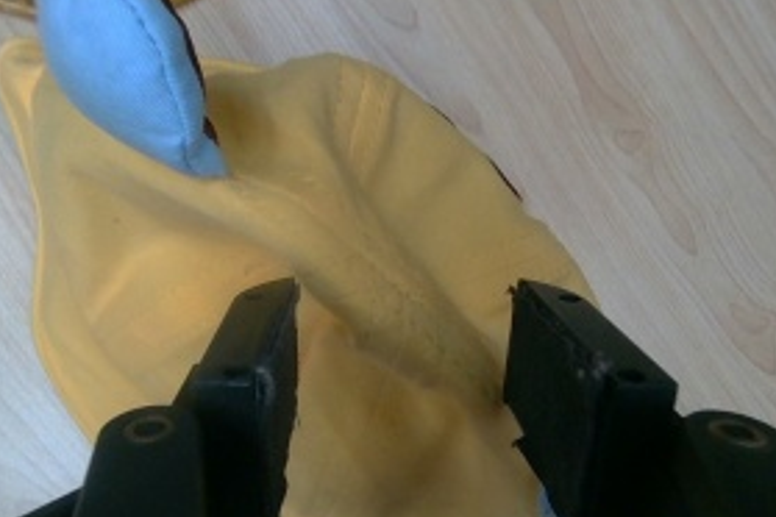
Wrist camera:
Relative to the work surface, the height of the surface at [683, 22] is 0 centimetres.
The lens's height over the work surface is 23 centimetres.
